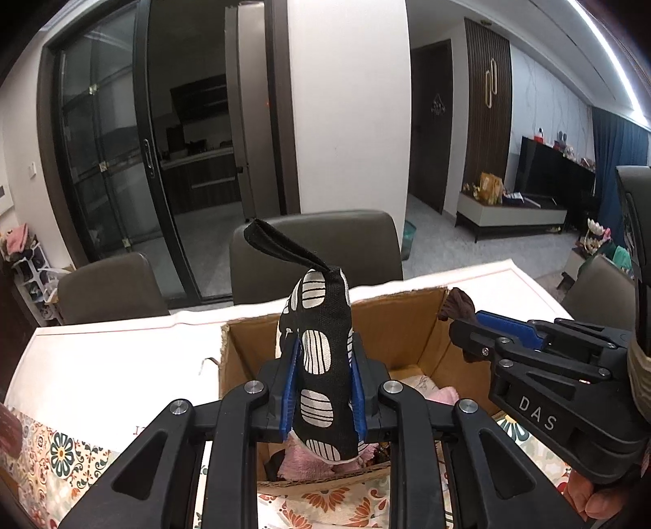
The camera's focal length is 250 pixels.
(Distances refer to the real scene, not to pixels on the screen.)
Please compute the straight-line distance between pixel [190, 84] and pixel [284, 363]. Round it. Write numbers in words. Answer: Three hundred forty-nine centimetres.
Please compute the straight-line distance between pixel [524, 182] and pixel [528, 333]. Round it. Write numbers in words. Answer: Three hundred twelve centimetres.
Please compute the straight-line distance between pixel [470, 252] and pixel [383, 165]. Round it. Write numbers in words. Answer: One hundred thirty centimetres.
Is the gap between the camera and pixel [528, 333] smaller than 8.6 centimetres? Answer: No.
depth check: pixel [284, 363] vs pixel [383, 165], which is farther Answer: Pixel [383, 165].
